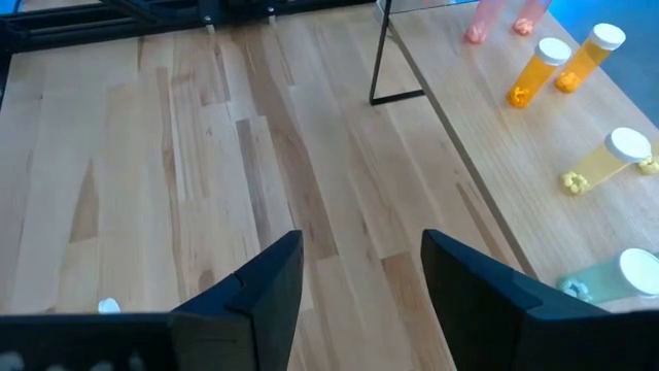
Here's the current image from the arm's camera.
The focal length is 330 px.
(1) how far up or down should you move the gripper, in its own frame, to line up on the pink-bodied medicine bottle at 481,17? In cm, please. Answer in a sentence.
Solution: For the arm to point straight at the pink-bodied medicine bottle at 481,17, its up/down shift in the end effector's frame is 9.9 centimeters up.
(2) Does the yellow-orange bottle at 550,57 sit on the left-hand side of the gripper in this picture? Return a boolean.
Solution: false
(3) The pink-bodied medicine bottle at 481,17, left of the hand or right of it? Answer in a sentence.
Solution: The lateral correction needed for the pink-bodied medicine bottle at 481,17 is to the right.
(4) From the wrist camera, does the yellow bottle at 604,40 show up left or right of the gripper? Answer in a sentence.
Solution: From the hand's current position, the yellow bottle at 604,40 is to the right.
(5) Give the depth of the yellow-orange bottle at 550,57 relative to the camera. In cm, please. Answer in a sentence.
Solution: The yellow-orange bottle at 550,57 has a depth from the camera of 27.3 centimeters.
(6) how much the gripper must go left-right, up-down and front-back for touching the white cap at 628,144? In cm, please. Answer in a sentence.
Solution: The move that takes the tool tip to the white cap at 628,144, in its own frame, is 19.4 centimeters right, 0.1 centimeters up and 13.1 centimeters forward.
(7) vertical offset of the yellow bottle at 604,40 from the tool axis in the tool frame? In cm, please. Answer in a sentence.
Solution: The up/down move of the end effector in its own frame that lines it up with the yellow bottle at 604,40 is 7.3 centimeters up.
